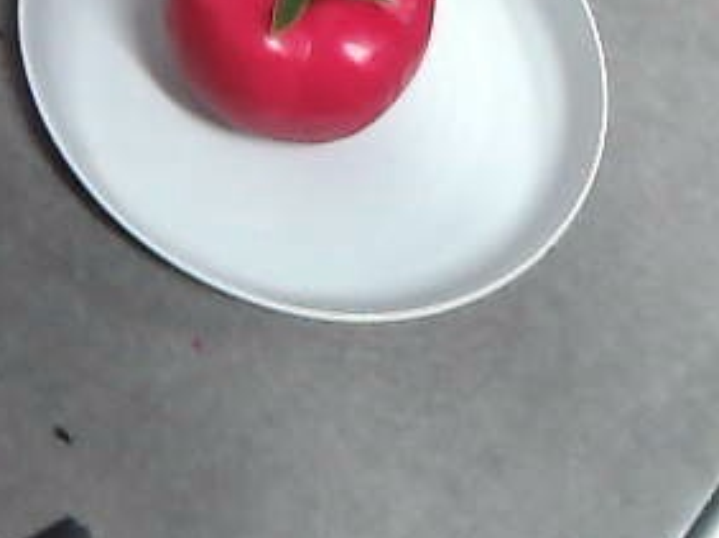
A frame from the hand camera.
Checking: how far is pixel column 376, row 342 from my camera right now (mm)?
358 mm
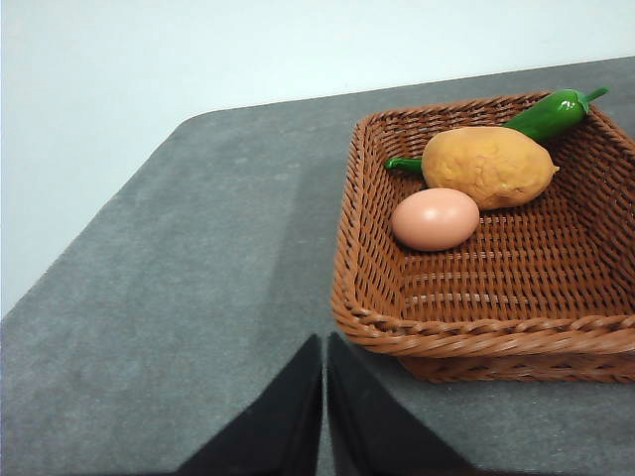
Checking: how far is pixel column 561, row 122 from my camera right now (mm)?
352 mm
